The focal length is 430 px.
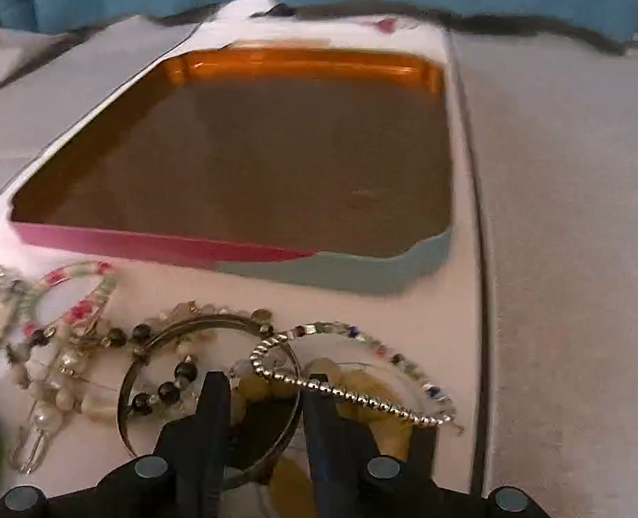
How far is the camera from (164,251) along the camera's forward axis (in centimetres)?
17.7

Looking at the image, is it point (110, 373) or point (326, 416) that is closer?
point (326, 416)

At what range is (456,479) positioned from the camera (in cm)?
11.4

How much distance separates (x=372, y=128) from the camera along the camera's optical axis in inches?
10.53

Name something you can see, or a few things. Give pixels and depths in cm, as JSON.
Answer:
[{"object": "cloth-covered counter", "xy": [610, 235], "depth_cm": 18.4}]

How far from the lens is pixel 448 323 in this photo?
0.510 feet

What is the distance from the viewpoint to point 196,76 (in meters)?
0.370

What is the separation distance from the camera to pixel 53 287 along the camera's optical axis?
0.586 ft

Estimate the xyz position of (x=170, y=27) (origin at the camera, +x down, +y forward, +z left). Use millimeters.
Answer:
(-344, 537, 207)

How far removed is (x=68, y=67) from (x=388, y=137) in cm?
49.2

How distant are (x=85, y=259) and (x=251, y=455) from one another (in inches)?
5.22

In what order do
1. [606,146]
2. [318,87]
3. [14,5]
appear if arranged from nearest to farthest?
[606,146]
[318,87]
[14,5]

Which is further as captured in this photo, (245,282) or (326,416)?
(245,282)

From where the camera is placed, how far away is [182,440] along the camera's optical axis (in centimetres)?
8.4

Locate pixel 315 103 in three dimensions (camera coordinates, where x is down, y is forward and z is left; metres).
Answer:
(-0.114, 0.301, 0.001)

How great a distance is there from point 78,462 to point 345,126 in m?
0.239

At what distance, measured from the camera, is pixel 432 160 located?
236 mm

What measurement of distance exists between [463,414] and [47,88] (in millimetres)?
554
